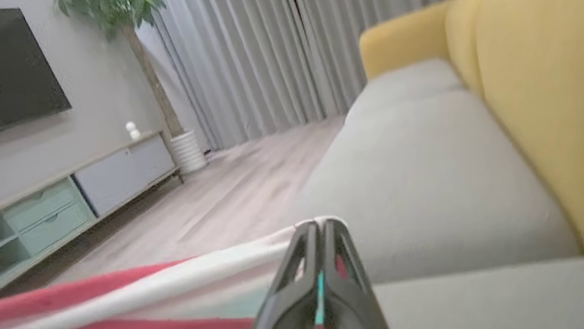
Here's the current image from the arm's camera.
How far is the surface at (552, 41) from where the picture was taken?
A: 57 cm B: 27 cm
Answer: A: 57 cm
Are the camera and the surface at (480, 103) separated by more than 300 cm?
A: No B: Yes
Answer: A: No
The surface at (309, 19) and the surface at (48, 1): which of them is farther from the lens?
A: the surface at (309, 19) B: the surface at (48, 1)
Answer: A: the surface at (309, 19)
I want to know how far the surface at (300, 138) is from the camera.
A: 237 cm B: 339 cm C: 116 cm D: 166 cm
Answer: B: 339 cm
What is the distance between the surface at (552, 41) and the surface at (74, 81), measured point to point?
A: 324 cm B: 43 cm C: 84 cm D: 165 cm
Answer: A: 324 cm
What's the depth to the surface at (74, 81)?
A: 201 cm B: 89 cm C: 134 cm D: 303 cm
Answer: D: 303 cm
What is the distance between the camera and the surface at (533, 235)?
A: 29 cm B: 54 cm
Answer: B: 54 cm
